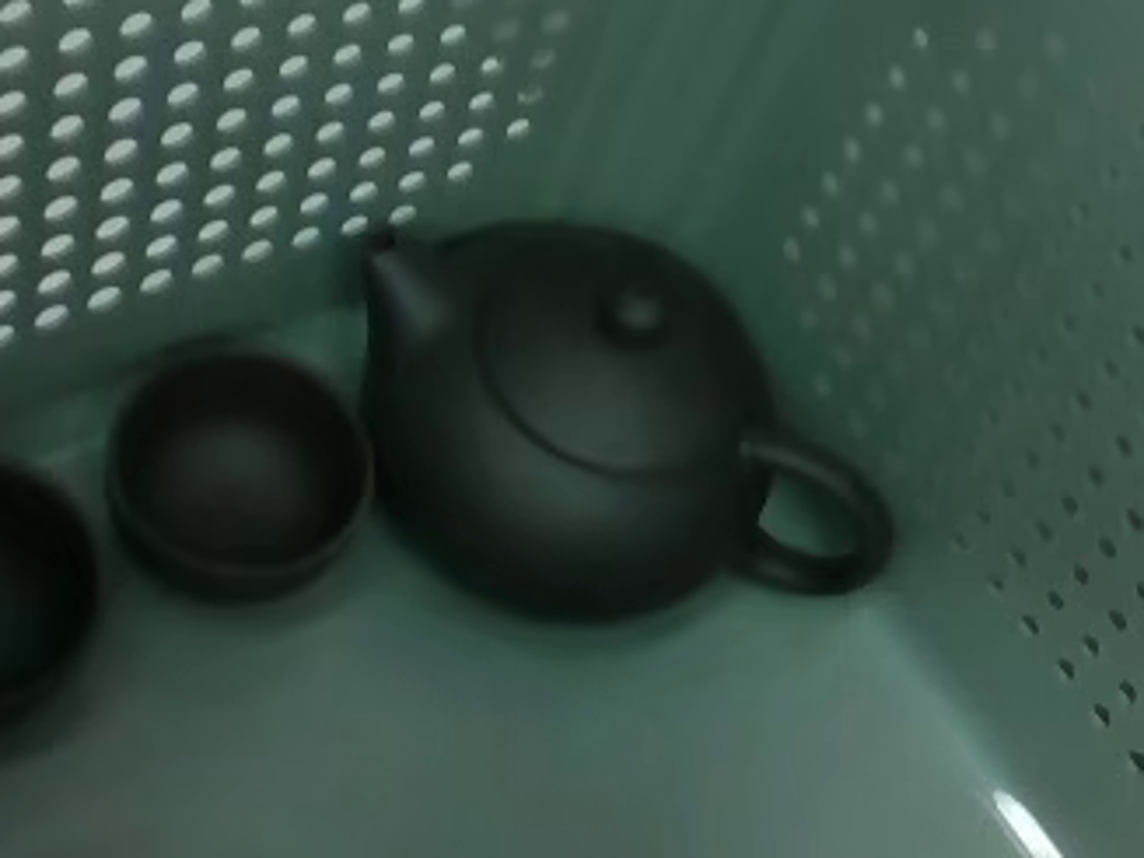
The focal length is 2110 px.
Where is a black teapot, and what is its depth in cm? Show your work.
Pixel: (568, 411)
Edge pixels: (608, 231), (639, 611)
Span in pixels = sqrt((639 - 608)^2 + (611 - 231)^2) = 381 px
Real span: about 7.4 cm
Distance = focal length * real span / span in pixels = 2110 * 7.4 / 381 = 41.0 cm
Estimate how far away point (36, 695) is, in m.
0.358
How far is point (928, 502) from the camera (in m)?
0.411
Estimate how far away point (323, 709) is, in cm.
38.8
